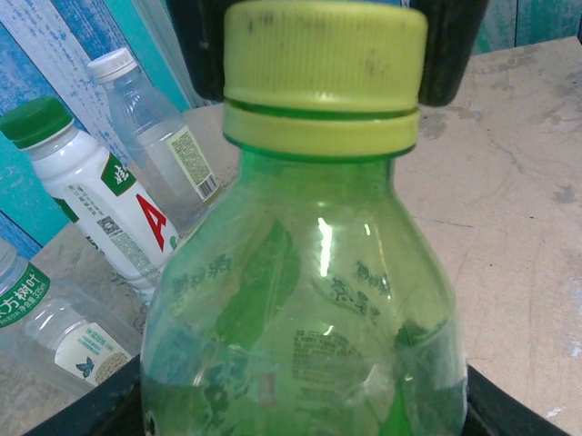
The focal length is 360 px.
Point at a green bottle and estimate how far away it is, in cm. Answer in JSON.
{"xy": [301, 308], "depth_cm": 5.3}
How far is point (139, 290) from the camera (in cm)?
31.2
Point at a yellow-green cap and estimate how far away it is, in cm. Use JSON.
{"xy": [325, 77], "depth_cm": 4.7}
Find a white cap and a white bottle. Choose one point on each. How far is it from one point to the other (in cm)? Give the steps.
White cap: pixel (111, 64), depth ≈ 31.1 cm
White bottle: pixel (100, 203), depth ≈ 25.8 cm
Gap in the image plane ≈ 12.8 cm
Depth gap = 31.1 - 25.8 = 5.3 cm
Total distance = √(gap in the image plane² + depth gap²) = √(12.8² + 5.3²) = 13.9 cm
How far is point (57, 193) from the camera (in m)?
0.248
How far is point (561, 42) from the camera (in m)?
0.474
